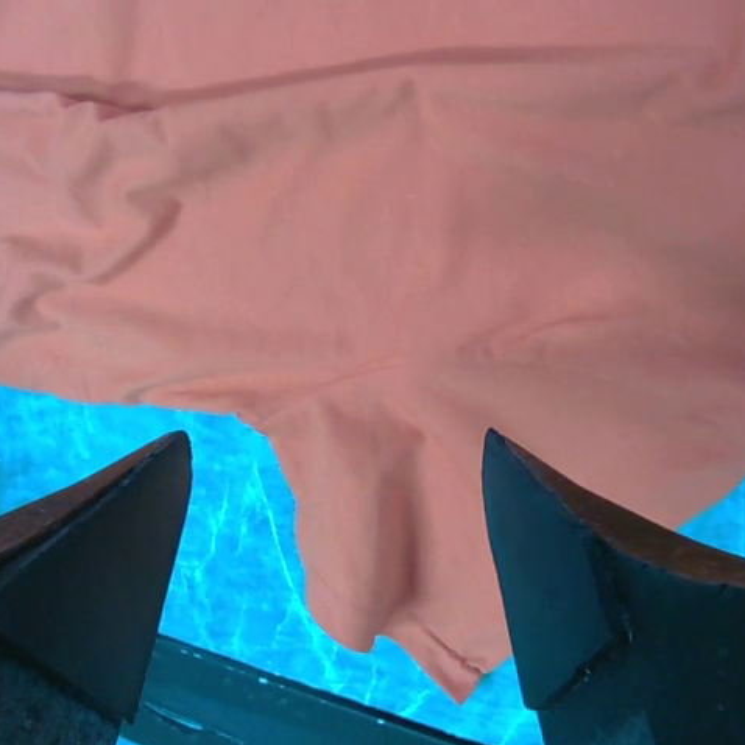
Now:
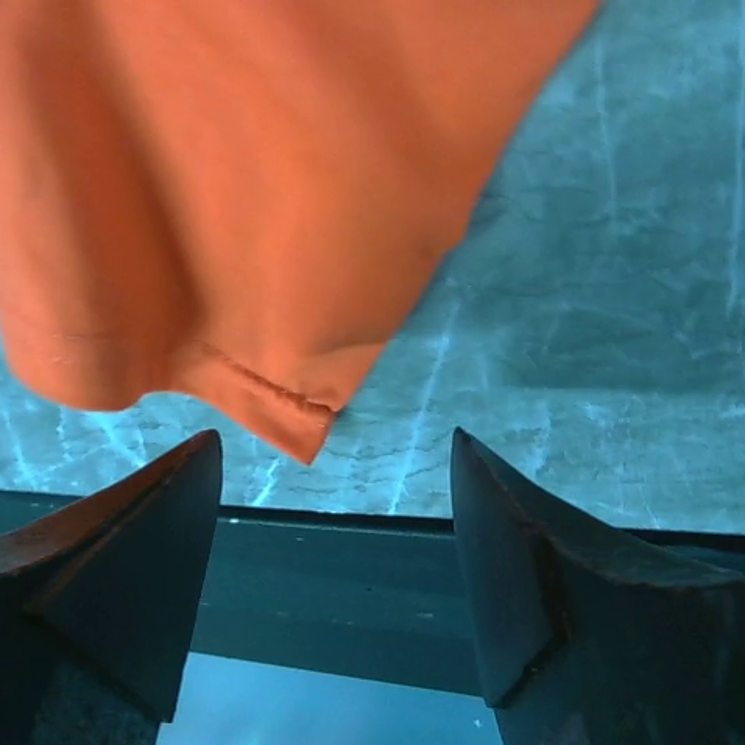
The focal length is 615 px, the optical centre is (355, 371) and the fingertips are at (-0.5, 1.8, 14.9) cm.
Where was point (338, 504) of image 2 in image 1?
[464, 730]
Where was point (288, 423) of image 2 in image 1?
[451, 674]
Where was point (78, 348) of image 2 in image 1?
[359, 616]
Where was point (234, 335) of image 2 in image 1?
[433, 614]
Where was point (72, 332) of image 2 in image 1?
[359, 607]
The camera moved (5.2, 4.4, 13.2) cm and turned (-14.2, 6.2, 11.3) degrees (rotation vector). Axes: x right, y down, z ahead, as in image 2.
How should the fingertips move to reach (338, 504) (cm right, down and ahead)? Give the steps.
In image 1: (464, 730)
Lens distortion: small
With the camera's turn undone = (464, 730) rotated by (14.2, -6.2, -11.3) degrees = (436, 527)
Shift in x = 436 - 338 = 98 px
Pixels from centre = 436 - 355 = 81 px
Depth = (focal length * move right - pixels from centre * move ahead) / shift = (615 * 5.2 - 81 * 13.2) / 98 = (3198 - 1069.2) / 98 = 2128.8 / 98 = 21.7 cm
Right of the camera = (x - centre x) * depth / focal length = (338 - 355) * 21.7 / 615 = -0.6 cm
Down from the camera = (y - centre y) * depth / focal length = (504 - 371) * 21.7 / 615 = 4.7 cm
From the fingertips = (right, down, depth) - fingertips = (-0.6, 4.7, 21.7) - (-0.5, 1.8, 14.9) = (-0.1, 2.9, 6.8) cm
Between the fingers? no
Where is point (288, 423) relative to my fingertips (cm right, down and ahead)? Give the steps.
In image 1: (451, 674)
Lens distortion: small
With the camera's turn undone = (451, 674) rotated by (14.2, -6.2, -11.3) degrees = (417, 484)
Shift in x = 417 - 288 = 129 px
Pixels from centre = 417 - 355 = 62 px
Depth = (focal length * move right - pixels from centre * move ahead) / shift = (615 * 5.2 - 62 * 13.2) / 129 = (3198 - 818.4) / 129 = 2379.6 / 129 = 18.4 cm
Right of the camera = (x - centre x) * depth / focal length = (288 - 355) * 18.4 / 615 = -2.0 cm
Down from the camera = (y - centre y) * depth / focal length = (423 - 371) * 18.4 / 615 = 1.6 cm
From the fingertips = (right, down, depth) - fingertips = (-2.0, 1.6, 18.4) - (-0.5, 1.8, 14.9) = (-1.5, -0.2, 3.5) cm
Between the fingers? no
